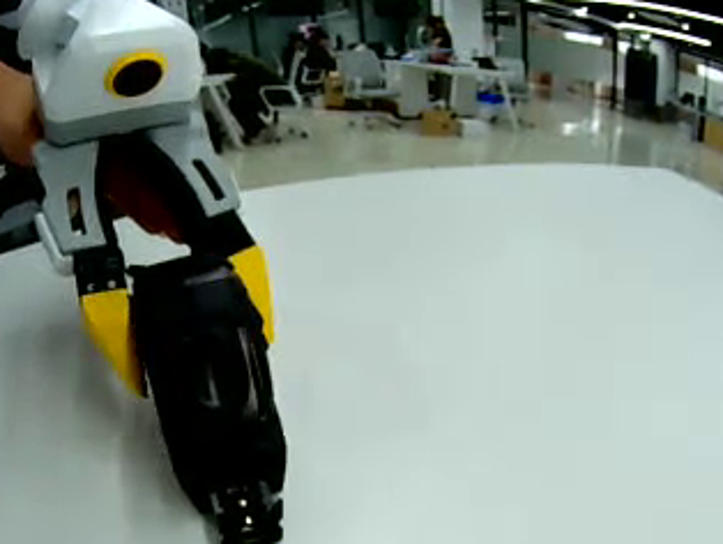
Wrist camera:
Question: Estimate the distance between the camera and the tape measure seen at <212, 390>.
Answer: 15.8cm.

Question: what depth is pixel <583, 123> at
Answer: 458.1cm.

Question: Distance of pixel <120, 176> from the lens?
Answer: 24.5cm.

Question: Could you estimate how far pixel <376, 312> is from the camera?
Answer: 30.2cm.

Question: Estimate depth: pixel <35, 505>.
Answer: 16.0cm.

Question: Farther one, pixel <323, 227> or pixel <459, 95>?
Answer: Pixel <459, 95>.

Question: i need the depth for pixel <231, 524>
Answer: 15.5cm.

